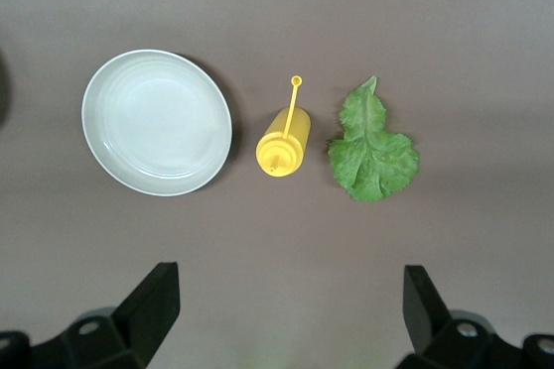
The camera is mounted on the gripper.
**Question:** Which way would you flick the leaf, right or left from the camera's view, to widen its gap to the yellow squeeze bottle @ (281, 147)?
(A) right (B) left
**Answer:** A

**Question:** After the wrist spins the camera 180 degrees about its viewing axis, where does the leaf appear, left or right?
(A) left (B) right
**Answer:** A

